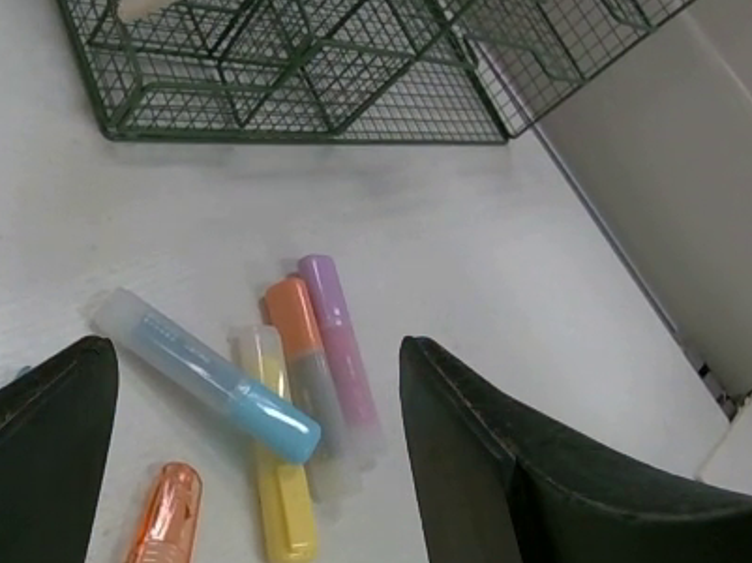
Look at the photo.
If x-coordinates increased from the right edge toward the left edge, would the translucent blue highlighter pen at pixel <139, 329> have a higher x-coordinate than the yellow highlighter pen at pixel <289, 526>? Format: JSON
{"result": "yes"}
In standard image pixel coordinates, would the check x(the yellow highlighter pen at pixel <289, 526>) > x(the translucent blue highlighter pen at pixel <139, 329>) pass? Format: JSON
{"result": "yes"}
